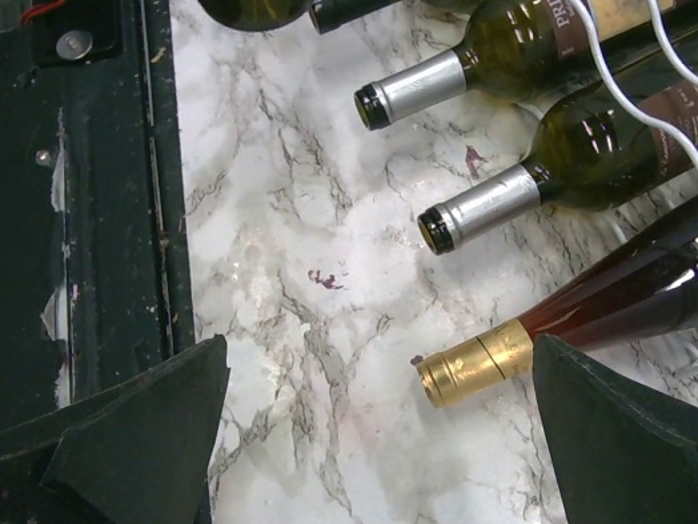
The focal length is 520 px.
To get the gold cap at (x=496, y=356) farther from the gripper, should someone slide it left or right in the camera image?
right
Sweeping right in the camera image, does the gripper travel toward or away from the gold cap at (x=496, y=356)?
toward
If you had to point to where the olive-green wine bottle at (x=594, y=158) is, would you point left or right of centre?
right
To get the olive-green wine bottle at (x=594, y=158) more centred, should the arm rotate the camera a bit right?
yes
